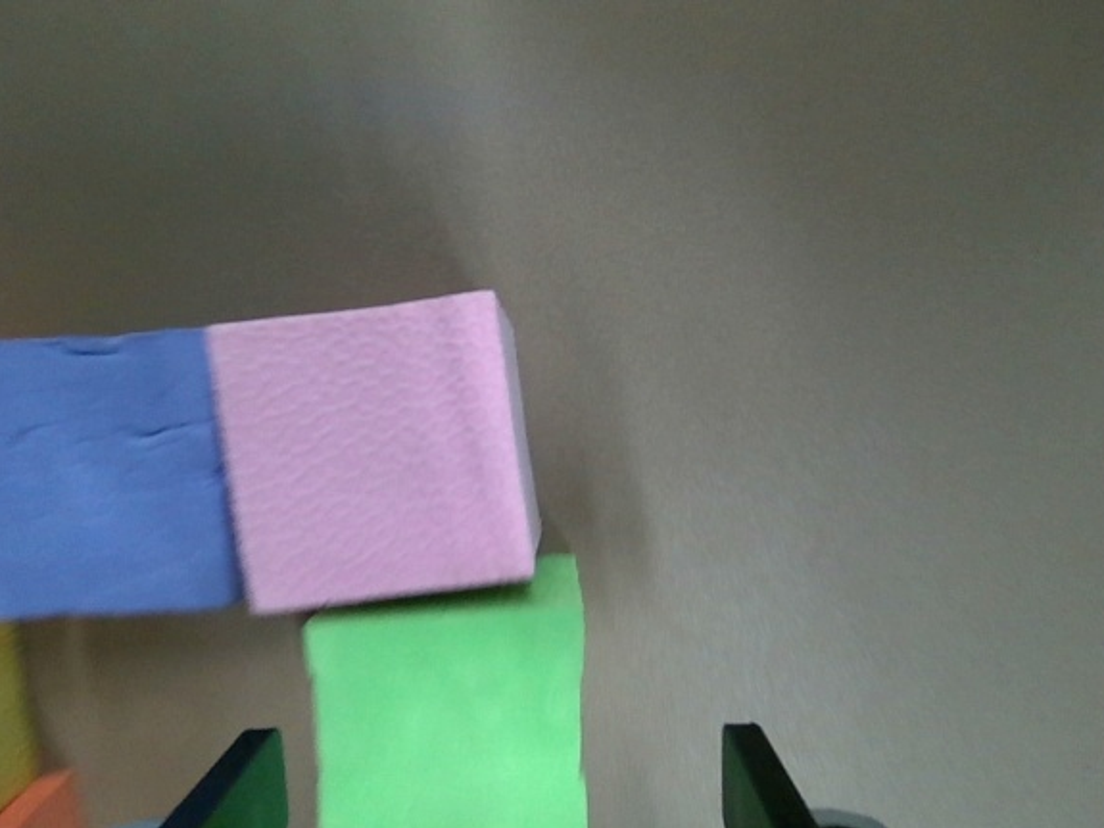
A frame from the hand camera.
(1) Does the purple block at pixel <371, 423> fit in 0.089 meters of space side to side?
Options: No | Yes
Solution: Yes
